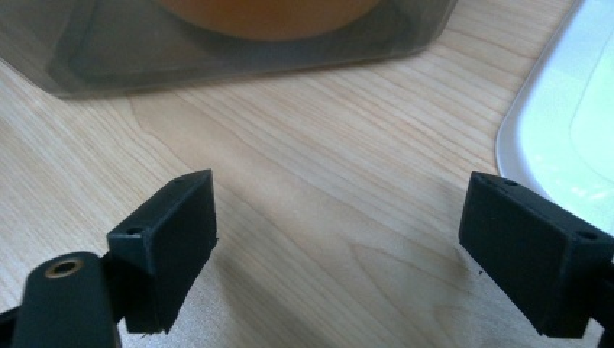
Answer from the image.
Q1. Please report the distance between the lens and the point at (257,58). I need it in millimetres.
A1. Approximately 135 millimetres

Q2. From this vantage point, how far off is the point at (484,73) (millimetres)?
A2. Approximately 145 millimetres

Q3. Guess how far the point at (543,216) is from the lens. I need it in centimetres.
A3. Approximately 6.4 centimetres

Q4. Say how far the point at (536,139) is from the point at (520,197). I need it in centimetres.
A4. Approximately 5.4 centimetres

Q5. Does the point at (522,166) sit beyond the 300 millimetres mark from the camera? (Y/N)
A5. N

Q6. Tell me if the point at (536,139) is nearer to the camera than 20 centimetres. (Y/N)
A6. Y

